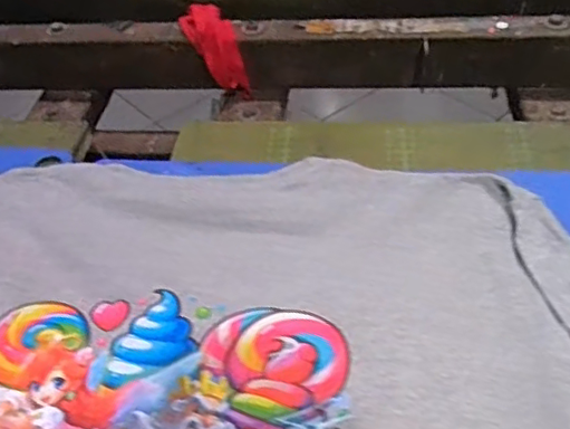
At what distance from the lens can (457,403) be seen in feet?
1.188

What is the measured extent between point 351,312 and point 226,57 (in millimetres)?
307

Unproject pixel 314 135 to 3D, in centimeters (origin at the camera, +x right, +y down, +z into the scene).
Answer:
(2.5, -6.9, 56.3)

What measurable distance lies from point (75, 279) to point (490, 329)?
27.7 cm

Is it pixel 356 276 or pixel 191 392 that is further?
pixel 356 276

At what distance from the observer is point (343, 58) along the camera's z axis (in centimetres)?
62.7

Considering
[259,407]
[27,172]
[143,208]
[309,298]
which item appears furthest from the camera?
[27,172]

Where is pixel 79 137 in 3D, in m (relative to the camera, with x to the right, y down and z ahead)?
(-0.185, -0.069, 0.579)

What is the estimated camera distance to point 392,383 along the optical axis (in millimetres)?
374

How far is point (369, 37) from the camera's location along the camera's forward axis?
61.4 centimetres

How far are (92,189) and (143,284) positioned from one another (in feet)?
0.348

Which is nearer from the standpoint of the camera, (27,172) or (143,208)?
(143,208)

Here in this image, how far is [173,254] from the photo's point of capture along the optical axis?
1.508 feet

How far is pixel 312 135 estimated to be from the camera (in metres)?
0.563

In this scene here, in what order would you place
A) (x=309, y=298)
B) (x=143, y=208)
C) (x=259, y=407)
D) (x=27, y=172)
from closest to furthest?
(x=259, y=407) < (x=309, y=298) < (x=143, y=208) < (x=27, y=172)

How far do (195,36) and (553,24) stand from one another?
335 millimetres

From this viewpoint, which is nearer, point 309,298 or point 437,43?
point 309,298

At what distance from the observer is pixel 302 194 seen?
50.0 centimetres

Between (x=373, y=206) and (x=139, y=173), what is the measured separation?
0.188 metres

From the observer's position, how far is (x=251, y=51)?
61.7cm

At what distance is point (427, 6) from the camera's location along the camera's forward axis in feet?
2.356

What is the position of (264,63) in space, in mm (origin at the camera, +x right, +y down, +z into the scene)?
(-20, -147, 627)

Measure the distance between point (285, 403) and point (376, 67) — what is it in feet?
1.201
